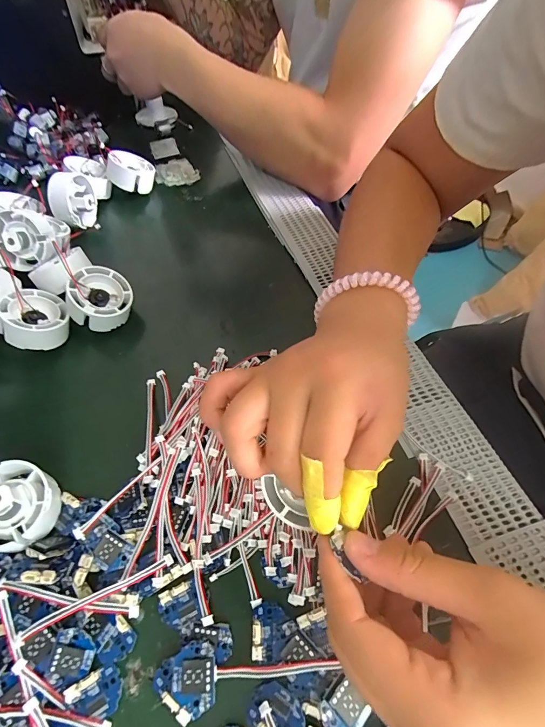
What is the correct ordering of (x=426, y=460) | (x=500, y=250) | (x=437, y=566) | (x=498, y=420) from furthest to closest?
(x=500, y=250) > (x=498, y=420) > (x=426, y=460) > (x=437, y=566)

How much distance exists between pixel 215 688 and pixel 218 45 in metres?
0.81

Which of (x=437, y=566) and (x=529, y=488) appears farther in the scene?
(x=529, y=488)

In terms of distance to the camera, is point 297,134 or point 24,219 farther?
point 297,134

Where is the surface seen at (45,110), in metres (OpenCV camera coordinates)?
(-0.314, -0.340, 0.487)

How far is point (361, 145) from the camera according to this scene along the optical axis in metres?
0.42

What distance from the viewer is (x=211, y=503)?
0.23 m

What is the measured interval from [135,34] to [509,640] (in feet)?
1.89

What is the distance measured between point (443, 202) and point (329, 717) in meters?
0.35

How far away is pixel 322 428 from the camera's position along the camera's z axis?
0.15 meters

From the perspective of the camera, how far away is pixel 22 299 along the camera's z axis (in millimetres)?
291

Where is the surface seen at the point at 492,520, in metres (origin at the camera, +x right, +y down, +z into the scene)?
(0.135, 0.101, 0.232)

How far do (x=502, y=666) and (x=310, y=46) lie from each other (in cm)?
65.4

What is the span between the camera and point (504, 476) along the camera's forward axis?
247 mm

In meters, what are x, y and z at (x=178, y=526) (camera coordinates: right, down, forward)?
(-0.062, 0.107, 0.218)

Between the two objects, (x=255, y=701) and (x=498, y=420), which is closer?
(x=255, y=701)

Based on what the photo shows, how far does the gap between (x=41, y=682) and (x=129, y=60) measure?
0.57 meters

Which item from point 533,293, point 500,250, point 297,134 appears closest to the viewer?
point 297,134

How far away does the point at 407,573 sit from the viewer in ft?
0.46

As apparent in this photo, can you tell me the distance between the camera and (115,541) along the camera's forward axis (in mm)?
206

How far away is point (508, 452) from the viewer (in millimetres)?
330

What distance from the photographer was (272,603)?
0.20 meters

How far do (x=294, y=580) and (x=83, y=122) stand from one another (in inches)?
24.61
